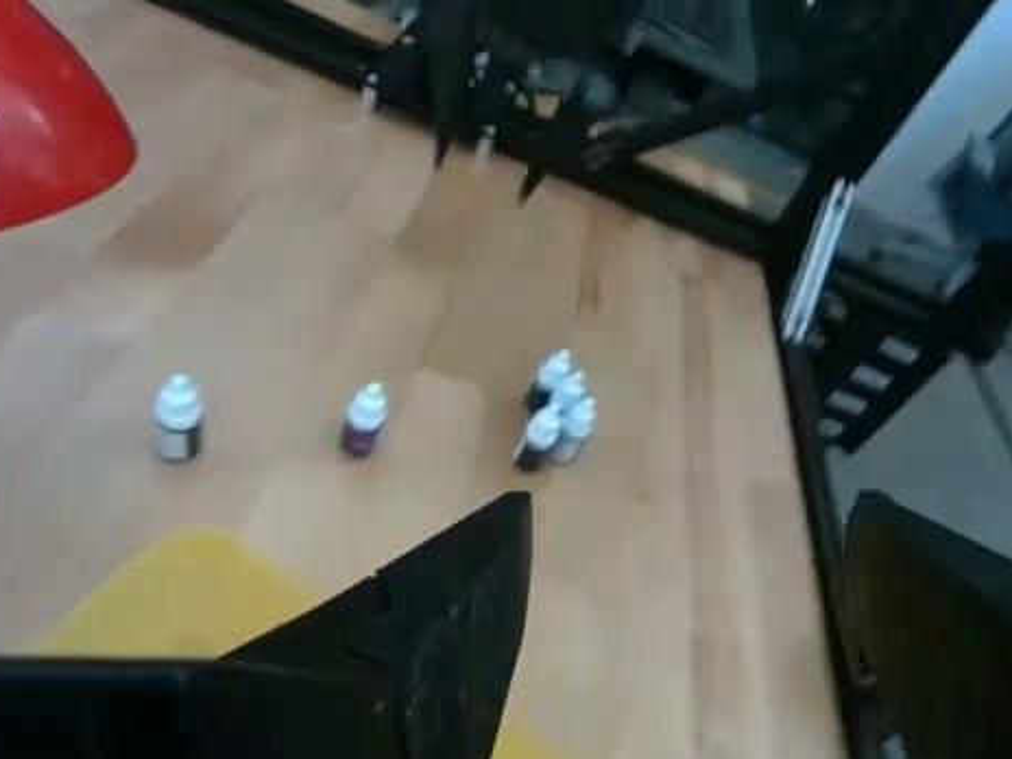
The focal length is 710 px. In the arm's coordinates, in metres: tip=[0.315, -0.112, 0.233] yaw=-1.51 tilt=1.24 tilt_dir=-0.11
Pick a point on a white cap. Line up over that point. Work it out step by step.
White cap: at (177, 400)
Spot straight below the gripper: below the image
Gap right in the image ~ -0.127 m
Gap up in the image ~ 0.163 m
Image right, in the arm's axes = (cos(yaw), sin(yaw)) = (cos(-1.51), sin(-1.51)) = (0.061, -0.998)
Image up, in the arm's axes = (-sin(yaw), cos(yaw)) = (0.998, 0.061)
Move = gap right * image right + gap up * image up = -0.127 * (0.061, -0.998) + 0.163 * (0.998, 0.061) = (0.155, 0.137) m
New position = tip + move = (0.315, -0.112) + (0.155, 0.137) = (0.470, 0.025) m
Distance to move = sqrt(0.155**2 + 0.137**2) = 0.207 m
Lined up before moving (within 0.02 m)? 0.207 >= 0.02, so no
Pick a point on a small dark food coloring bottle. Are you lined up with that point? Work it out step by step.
Small dark food coloring bottle: at (541, 428)
Spot straight below the gripper: below the image
Gap right in the image ~ 0.041 m
Gap up in the image ~ 0.220 m
Image right, in the arm's axes = (cos(yaw), sin(yaw)) = (cos(-1.51), sin(-1.51)) = (0.061, -0.998)
Image up, in the arm's axes = (-sin(yaw), cos(yaw)) = (0.998, 0.061)
Move = gap right * image right + gap up * image up = 0.041 * (0.061, -0.998) + 0.220 * (0.998, 0.061) = (0.222, -0.027) m
New position = tip + move = (0.315, -0.112) + (0.222, -0.027) = (0.537, -0.139) m
Distance to move = sqrt(0.222**2 + (-0.027)**2) = 0.224 m
Lined up (within 0.02 m)? 0.224 >= 0.02, so no
